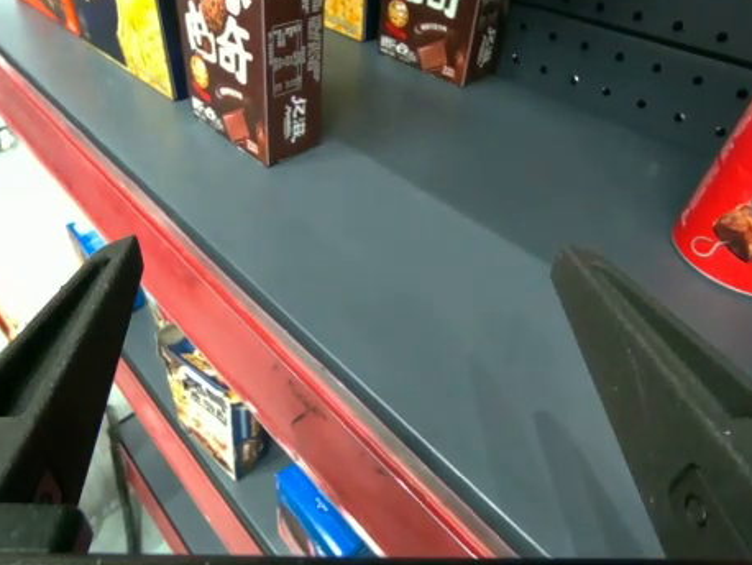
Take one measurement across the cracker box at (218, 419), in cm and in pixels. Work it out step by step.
Real size ≈ 16.2 cm
Endpoints: (160, 352), (255, 463)
Size in pixels = √((255 - 160)² + (463 - 352)²) = 146 px
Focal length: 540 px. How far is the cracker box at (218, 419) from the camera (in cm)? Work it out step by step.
Depth = focal length × real size / size in pixels = 540 × 16.2 / 146 = 59.9 cm
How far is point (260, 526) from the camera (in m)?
0.567
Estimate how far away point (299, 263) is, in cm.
28.5
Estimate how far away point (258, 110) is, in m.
0.321
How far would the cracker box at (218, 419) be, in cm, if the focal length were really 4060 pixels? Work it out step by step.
Depth = focal length × real size / size in pixels = 4060 × 16.2 / 146 = 450.5 cm
